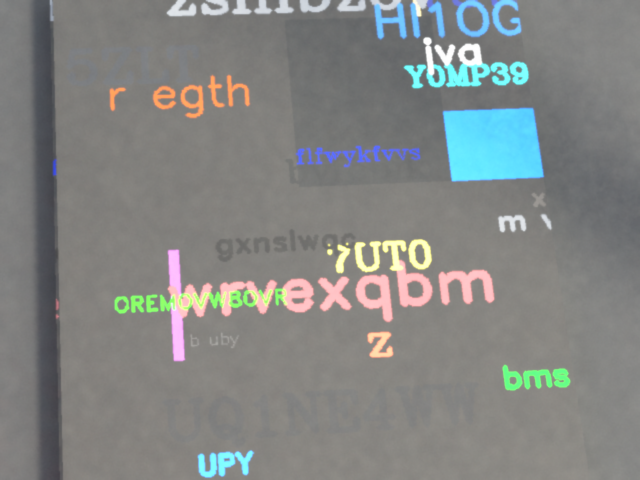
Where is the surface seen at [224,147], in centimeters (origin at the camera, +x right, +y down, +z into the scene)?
(-3.1, -3.0, 48.5)

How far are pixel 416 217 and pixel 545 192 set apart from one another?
0.044 meters

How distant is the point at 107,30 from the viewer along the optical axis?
1.633 ft

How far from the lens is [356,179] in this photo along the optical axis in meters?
0.485

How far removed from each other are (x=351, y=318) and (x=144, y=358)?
0.065 m

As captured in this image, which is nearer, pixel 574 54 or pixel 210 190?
pixel 210 190

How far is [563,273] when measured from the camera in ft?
1.606

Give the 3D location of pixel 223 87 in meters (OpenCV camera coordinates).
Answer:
(-0.032, -0.050, 0.494)

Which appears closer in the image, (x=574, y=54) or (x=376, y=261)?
(x=376, y=261)

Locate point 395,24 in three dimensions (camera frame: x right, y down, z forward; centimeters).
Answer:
(2.6, -7.3, 50.9)

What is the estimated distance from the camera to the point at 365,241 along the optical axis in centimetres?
47.7

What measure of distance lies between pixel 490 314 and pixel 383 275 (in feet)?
0.118

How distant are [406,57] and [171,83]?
8.0 cm

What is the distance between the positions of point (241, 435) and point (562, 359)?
0.104 meters

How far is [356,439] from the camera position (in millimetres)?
453

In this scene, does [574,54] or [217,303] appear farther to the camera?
[574,54]

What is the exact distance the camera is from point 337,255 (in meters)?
0.475

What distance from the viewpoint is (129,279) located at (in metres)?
0.466

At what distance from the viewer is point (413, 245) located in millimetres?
478

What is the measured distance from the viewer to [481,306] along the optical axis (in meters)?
0.473

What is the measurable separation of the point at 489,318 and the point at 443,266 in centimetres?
2.2
